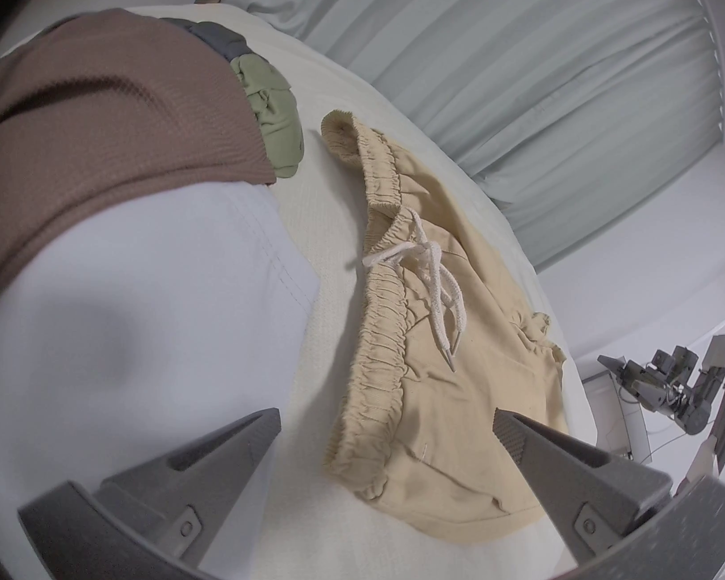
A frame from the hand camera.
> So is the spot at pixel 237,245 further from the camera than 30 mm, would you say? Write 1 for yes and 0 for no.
1
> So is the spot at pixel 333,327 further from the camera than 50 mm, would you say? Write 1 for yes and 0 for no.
1
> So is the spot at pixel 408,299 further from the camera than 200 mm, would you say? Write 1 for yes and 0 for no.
0
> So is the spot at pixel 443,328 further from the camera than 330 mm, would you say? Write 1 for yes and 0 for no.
0
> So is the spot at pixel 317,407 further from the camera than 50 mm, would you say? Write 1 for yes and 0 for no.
1
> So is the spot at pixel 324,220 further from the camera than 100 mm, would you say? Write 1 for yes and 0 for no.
1
